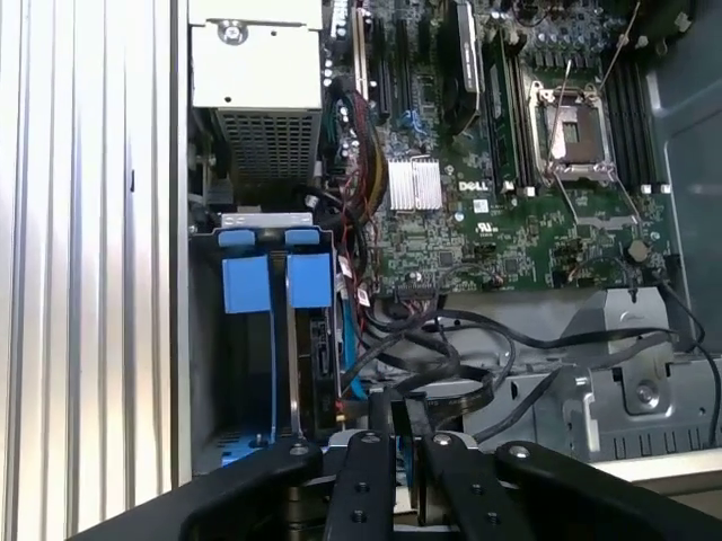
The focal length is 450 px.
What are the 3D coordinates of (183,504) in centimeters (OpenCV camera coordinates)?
(-3.4, 4.3, 8.4)

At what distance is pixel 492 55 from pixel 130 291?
0.362 meters

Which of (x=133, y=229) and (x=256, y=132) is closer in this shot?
(x=256, y=132)

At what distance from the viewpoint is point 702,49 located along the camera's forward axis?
38.3 cm

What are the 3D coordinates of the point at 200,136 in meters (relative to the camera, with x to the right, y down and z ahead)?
(-0.083, -0.073, 0.232)

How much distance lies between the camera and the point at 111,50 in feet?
1.239

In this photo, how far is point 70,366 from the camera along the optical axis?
0.336 meters

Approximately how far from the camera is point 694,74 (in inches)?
15.34

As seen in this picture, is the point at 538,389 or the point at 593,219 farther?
the point at 593,219

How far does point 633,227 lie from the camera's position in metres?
0.404

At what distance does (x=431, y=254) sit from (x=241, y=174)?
0.164m

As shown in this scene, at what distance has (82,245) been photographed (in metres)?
0.350

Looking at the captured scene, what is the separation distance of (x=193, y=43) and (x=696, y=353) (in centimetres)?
43.9

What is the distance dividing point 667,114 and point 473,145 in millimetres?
195

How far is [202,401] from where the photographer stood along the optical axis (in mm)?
234

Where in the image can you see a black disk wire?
(451, 378)

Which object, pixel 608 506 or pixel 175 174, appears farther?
pixel 175 174

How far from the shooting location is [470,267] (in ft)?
1.232
